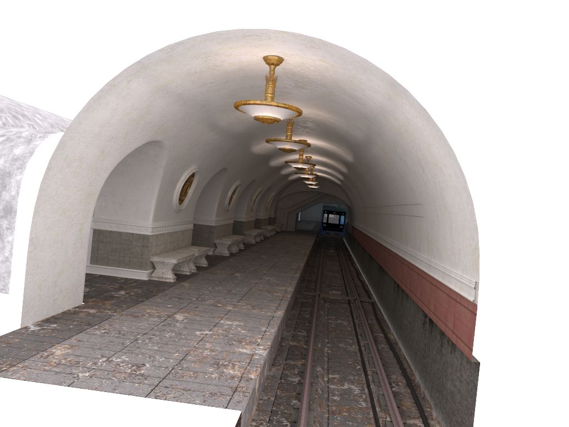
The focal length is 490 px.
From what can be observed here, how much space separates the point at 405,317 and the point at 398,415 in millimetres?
4420

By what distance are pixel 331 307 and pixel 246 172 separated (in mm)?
6054

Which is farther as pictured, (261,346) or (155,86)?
(155,86)

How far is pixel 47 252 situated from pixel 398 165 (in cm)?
638

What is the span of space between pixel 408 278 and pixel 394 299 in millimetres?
2353

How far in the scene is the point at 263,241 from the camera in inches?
961

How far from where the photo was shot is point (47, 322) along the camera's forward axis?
21.9 ft

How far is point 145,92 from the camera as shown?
280 inches

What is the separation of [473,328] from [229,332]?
10.8 ft

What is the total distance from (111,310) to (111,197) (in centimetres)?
367

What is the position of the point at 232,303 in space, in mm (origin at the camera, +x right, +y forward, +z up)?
(-956, 9066, -1661)

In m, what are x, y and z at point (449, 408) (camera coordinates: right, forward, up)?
(2.30, 6.85, -2.71)

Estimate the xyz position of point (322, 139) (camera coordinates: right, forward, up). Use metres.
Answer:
(1.13, 14.68, 2.19)

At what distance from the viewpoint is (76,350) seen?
566cm

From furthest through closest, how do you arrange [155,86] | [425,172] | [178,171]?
[178,171] → [425,172] → [155,86]

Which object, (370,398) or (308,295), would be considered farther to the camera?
(308,295)

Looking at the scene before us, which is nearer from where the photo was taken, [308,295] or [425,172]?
[425,172]

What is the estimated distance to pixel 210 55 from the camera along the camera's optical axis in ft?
22.5

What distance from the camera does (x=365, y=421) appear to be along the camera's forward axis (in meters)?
7.25

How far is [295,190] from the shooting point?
34.9 m

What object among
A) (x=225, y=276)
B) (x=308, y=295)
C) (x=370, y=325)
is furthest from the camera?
(x=308, y=295)

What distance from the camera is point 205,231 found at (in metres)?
16.6

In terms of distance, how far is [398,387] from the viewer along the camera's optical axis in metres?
8.50
